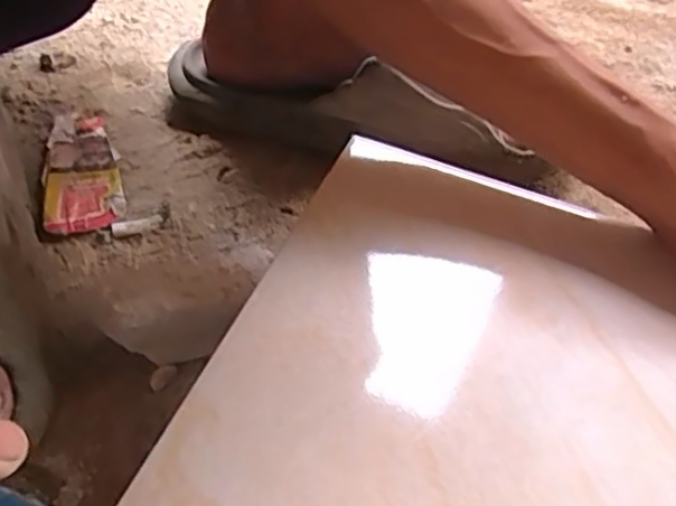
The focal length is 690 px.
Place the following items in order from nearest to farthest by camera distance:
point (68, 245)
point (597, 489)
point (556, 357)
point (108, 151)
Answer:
point (597, 489), point (556, 357), point (68, 245), point (108, 151)

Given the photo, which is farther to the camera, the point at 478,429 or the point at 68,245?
the point at 68,245

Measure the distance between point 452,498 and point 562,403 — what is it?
7.0 centimetres

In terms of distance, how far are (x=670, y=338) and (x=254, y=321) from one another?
20.4 cm

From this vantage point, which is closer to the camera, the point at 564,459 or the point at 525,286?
the point at 564,459

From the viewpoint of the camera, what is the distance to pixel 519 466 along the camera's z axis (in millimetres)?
293

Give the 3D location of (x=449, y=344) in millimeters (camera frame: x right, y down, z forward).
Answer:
(53, 43, 330)

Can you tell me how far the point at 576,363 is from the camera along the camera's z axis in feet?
1.071

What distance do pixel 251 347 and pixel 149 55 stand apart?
361 mm

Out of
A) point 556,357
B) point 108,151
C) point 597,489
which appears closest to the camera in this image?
point 597,489

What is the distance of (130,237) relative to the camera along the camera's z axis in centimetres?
46.8

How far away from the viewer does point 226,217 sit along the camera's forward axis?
482mm

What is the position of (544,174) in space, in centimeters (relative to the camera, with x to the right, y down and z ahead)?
(14.6, -5.6, 49.1)

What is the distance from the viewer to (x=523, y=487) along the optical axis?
287mm

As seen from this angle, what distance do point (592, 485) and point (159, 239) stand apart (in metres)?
0.308

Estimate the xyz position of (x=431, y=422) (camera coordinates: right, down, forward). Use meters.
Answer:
(0.041, 0.074, 0.305)

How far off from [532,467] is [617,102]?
17.9 cm

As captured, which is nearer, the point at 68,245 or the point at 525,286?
the point at 525,286

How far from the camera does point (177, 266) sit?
40.8 centimetres

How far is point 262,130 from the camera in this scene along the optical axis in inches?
20.27

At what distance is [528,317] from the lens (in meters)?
0.343

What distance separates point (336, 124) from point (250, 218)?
90mm

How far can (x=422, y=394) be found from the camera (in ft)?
1.027
